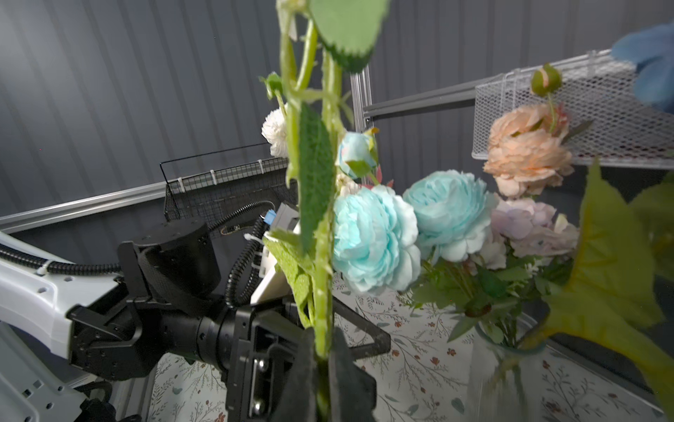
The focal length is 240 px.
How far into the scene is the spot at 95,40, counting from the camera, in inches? 18.7 in
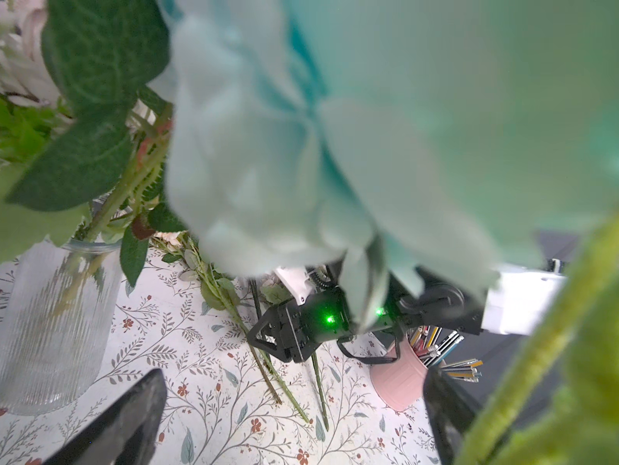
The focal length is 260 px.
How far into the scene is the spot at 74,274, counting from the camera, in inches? 7.6 in
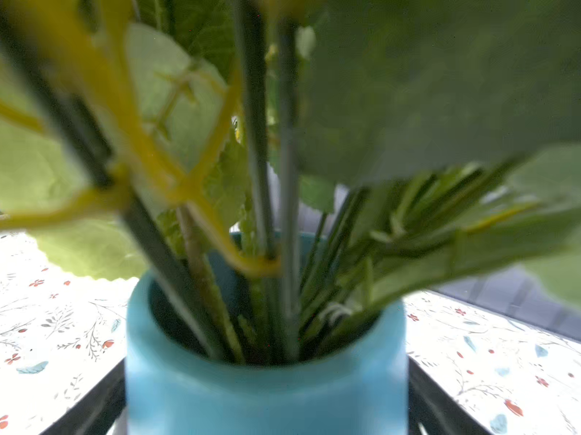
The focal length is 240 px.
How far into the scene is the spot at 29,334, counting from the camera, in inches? 10.2 in
